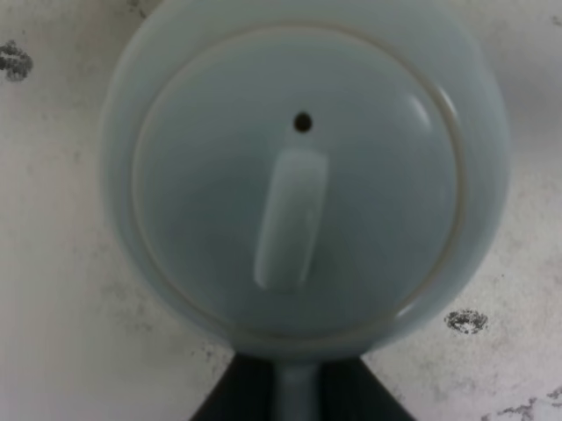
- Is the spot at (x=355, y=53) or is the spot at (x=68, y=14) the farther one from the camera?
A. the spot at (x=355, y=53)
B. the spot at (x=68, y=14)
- B
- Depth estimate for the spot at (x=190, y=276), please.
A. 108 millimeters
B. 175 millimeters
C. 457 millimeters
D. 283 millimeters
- A
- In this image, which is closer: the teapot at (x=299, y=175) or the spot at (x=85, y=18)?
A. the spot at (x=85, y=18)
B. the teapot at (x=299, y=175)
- B
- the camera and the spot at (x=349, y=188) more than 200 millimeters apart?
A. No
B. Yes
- A
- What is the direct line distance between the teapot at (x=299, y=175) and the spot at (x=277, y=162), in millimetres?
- 5 millimeters.
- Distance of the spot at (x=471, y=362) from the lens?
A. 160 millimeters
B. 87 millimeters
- A
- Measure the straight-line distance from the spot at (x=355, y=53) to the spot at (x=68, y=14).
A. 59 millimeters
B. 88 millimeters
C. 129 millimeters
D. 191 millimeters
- B
